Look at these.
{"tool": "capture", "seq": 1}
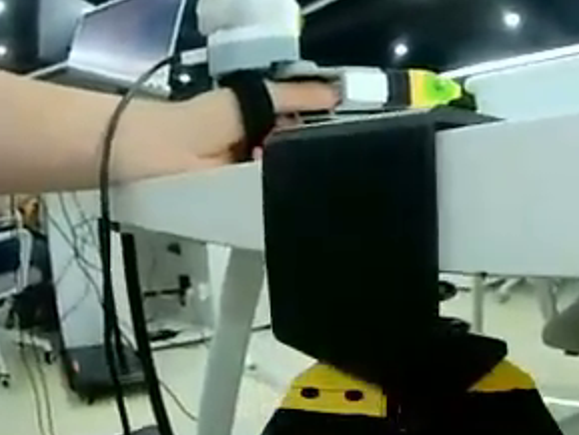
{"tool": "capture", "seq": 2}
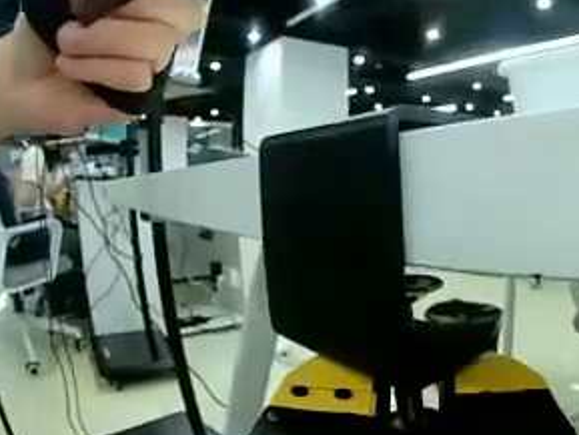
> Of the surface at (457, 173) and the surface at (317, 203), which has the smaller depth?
surface at (457, 173)
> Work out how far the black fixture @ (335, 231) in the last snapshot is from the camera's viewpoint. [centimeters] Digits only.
8.7
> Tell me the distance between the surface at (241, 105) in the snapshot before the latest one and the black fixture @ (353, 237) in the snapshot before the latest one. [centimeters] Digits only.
20.1
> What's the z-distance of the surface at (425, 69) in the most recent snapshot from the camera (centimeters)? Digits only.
513.5
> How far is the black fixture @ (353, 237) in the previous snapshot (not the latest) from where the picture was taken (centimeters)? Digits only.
8.0
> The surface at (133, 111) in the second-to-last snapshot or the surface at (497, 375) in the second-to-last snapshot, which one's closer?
surface at (497, 375) in the second-to-last snapshot
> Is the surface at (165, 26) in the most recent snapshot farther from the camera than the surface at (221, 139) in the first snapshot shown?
No
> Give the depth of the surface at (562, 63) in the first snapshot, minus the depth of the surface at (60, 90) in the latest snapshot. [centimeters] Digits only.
54.8
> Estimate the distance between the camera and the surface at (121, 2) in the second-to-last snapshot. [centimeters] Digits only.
81.9
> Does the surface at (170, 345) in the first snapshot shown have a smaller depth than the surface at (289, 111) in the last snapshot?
Yes
